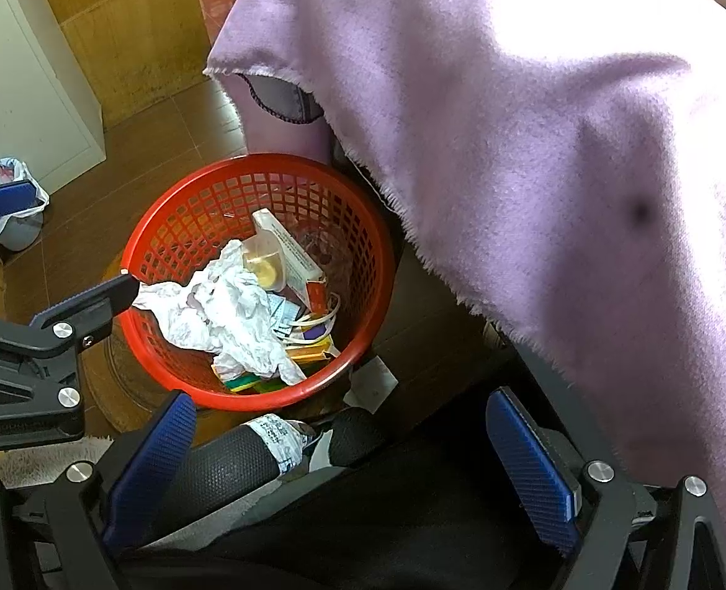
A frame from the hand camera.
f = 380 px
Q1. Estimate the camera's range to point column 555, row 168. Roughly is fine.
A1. About 9 cm

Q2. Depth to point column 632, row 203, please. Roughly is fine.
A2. About 8 cm

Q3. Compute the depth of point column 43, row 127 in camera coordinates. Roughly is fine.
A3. About 77 cm

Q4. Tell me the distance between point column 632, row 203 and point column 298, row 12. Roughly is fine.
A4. About 18 cm

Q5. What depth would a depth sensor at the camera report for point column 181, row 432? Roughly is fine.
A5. About 10 cm

